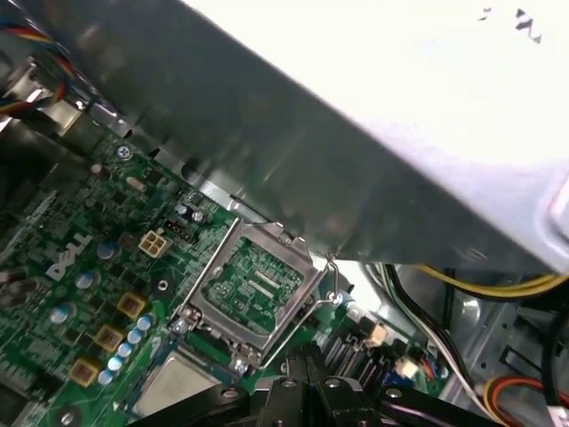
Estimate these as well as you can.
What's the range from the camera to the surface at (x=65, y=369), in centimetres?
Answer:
16.8 centimetres
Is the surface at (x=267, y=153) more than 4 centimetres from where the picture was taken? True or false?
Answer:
True
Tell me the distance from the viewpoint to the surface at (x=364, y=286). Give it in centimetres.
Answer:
19.8 centimetres
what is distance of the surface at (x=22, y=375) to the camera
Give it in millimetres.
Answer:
166 millimetres
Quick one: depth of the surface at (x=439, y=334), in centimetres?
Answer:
18.8 centimetres
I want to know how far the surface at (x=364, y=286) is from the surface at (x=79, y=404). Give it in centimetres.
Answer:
15.5 centimetres
